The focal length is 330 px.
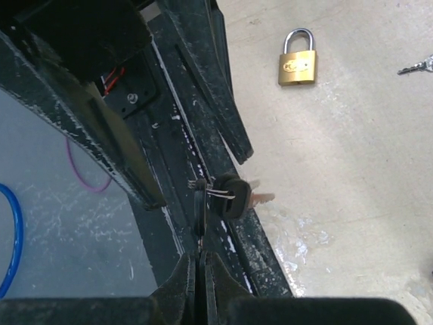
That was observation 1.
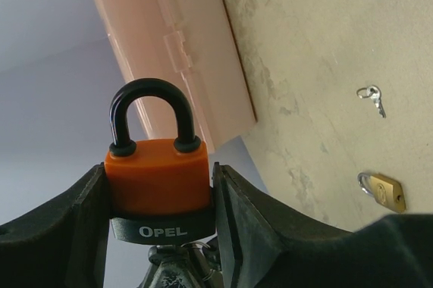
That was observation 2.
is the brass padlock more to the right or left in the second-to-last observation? Right
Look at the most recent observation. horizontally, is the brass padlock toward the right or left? Right
